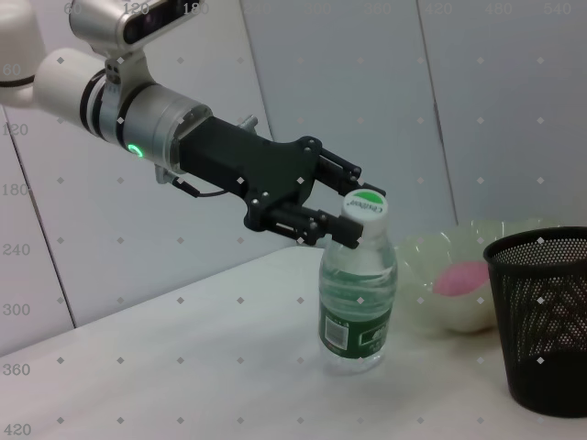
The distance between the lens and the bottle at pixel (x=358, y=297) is 41.3 centimeters.
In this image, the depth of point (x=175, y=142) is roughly 38.6 centimeters.
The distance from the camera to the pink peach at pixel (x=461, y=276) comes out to 49.0 centimeters.
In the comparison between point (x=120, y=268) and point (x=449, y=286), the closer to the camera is point (x=449, y=286).
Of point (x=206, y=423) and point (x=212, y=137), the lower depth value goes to point (x=212, y=137).
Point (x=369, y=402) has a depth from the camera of 42.5 centimeters.
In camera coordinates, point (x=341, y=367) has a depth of 49.3 centimeters.
